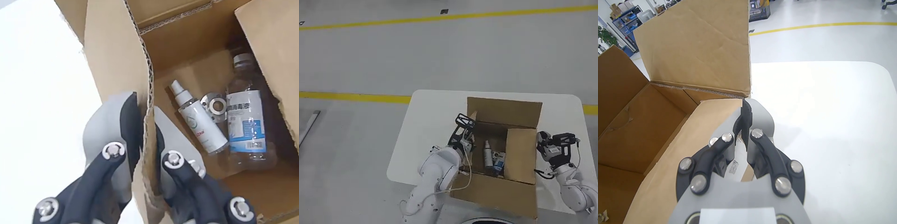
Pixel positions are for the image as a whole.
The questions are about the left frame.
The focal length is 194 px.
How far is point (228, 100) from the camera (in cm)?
31.2
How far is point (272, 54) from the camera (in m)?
0.232
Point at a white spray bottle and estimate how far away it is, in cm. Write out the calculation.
Pixel: (198, 122)
Edge pixels: (171, 83), (220, 151)
Apparent size = sqrt((220 - 171)**2 + (151 - 83)**2) = 84 px
Actual size ~ 13.7 cm
Distance = focal length * actual size / apparent size = 194 * 13.7 / 84 = 31.6 cm
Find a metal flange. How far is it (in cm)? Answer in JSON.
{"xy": [216, 105], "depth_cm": 34.3}
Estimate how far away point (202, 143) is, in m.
0.312
